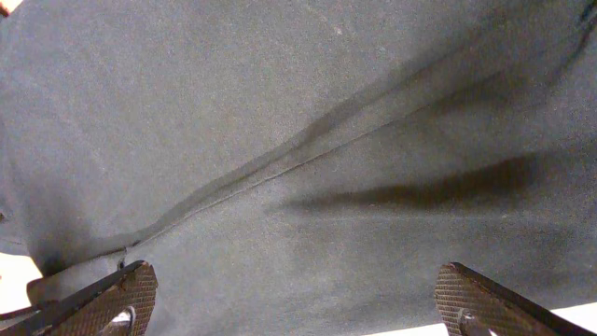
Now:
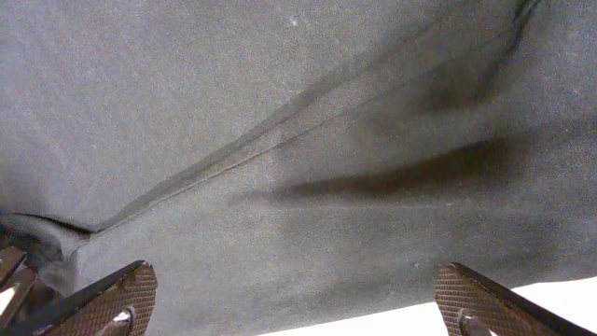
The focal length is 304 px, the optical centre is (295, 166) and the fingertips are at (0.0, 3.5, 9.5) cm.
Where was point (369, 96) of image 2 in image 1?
[419, 105]
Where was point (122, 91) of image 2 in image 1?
[162, 99]
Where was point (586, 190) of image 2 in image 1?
out of view
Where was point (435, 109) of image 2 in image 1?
[489, 118]
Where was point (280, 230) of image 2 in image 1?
[318, 239]
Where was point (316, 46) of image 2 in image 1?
[361, 54]
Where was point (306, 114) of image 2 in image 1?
[351, 123]
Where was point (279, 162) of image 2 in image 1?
[321, 172]
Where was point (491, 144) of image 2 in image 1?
[548, 153]
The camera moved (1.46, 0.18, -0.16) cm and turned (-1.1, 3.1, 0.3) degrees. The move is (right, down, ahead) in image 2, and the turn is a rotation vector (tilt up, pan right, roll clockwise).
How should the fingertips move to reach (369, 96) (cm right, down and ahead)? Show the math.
Same point in image 1: (419, 105)
Lens distortion: small
Corrected for the turn = (419, 105) rotated by (1.1, -3.1, -0.3) degrees = (400, 100)
Shift in x = 400 - 369 = 31 px
Pixels from centre = 400 - 295 = 105 px
Depth = (focal length * move right - pixels from centre * move ahead) / shift = (304 * 1.46 - 105 * (-0.16)) / 31 = (443.84 - (-16.8)) / 31 = 460.64 / 31 = 14.9 cm
Right of the camera = (x - centre x) * depth / focal length = (369 - 295) * 14.9 / 304 = 3.6 cm
Down from the camera = (y - centre y) * depth / focal length = (96 - 166) * 14.9 / 304 = -3.4 cm
Offset = (right, down, depth) - fingertips = (3.6, -3.4, 14.9) - (0.0, 3.5, 9.5) = (3.6, -6.9, 5.4) cm
Between the fingers? no
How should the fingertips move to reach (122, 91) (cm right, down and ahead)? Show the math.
Same point in image 1: (162, 99)
Lens distortion: small
Corrected for the turn = (162, 99) rotated by (1.1, -3.1, -0.3) degrees = (141, 92)
Shift in x = 141 - 122 = 19 px
Pixels from centre = 141 - 295 = -154 px
Depth = (focal length * move right - pixels from centre * move ahead) / shift = (304 * 1.46 - (-154) * (-0.16)) / 19 = (443.84 - 24.64) / 19 = 419.2 / 19 = 22.1 cm
Right of the camera ~ -12.7 cm
Down from the camera ~ -5.6 cm
Offset = (right, down, depth) - fingertips = (-12.7, -5.6, 22.1) - (0.0, 3.5, 9.5) = (-12.7, -9.1, 12.6) cm
Between the fingers? no
